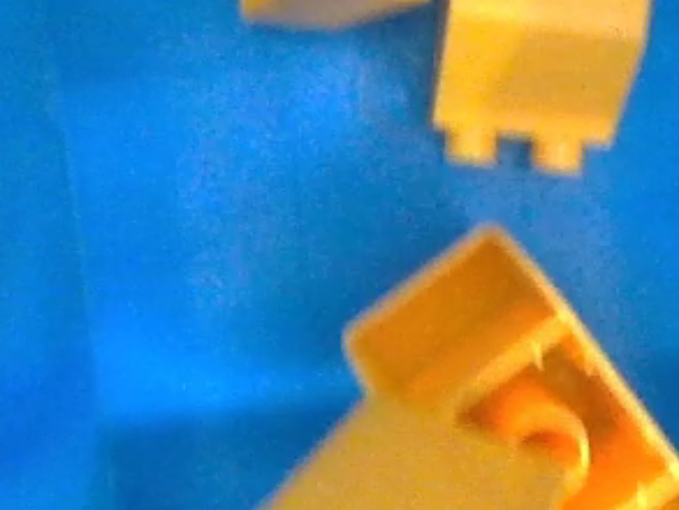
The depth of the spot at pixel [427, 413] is 5.4 inches.
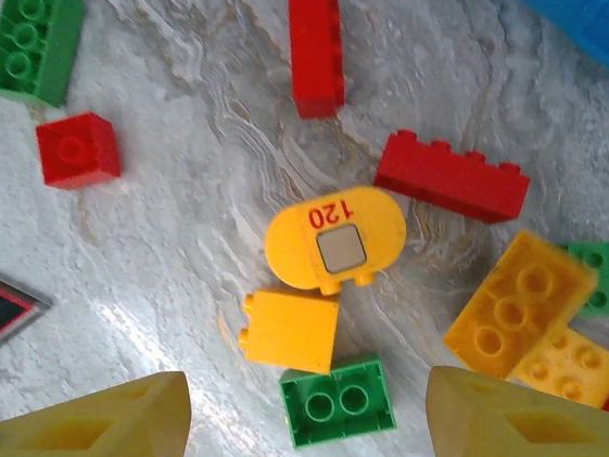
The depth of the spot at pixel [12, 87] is 9.0 inches.
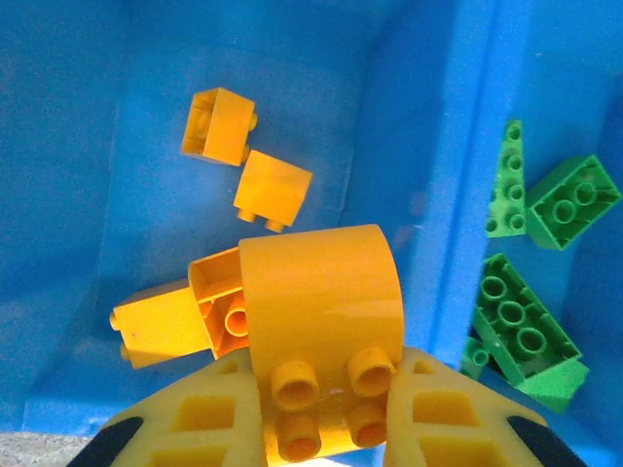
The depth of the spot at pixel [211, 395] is 2.7 inches.
